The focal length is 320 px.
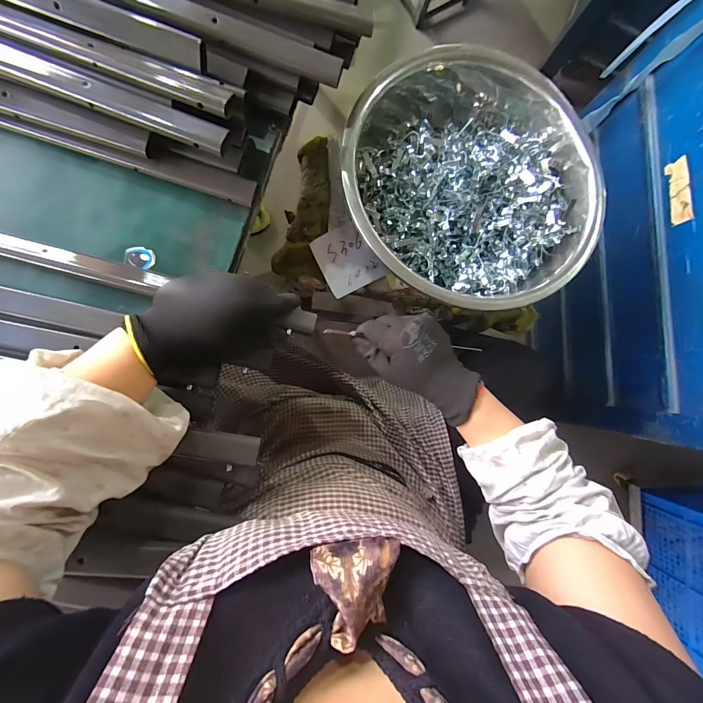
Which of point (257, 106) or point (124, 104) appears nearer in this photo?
point (124, 104)

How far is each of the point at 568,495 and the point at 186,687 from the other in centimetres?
32.7

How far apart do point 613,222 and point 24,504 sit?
1.07 metres

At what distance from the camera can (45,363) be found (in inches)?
10.61

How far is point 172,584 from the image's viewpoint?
7.43 inches

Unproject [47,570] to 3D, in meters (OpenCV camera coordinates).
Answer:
(-0.228, 0.164, 0.238)

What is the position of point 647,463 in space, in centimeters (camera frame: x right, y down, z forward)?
(116.8, 44.3, 125.3)

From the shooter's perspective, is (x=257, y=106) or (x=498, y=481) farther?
(x=257, y=106)

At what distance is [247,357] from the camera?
0.34m

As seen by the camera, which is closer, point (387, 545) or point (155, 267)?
point (387, 545)

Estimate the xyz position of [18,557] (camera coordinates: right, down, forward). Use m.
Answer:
(-0.226, 0.140, 0.215)

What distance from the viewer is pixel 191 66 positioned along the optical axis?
32.8 cm

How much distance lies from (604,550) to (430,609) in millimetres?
189

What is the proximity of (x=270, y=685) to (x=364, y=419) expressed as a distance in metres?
0.35

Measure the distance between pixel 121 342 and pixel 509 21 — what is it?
6.315 feet

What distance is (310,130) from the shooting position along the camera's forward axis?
1.18 meters

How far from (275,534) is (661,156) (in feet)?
3.14

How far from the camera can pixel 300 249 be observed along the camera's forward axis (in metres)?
0.51

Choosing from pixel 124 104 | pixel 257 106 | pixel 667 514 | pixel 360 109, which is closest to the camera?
pixel 124 104

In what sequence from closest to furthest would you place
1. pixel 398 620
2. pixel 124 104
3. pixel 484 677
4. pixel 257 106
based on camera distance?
pixel 484 677 < pixel 398 620 < pixel 124 104 < pixel 257 106

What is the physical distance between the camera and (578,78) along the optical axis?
123.0cm

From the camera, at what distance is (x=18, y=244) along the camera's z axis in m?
0.32

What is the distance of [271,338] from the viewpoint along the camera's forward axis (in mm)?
336
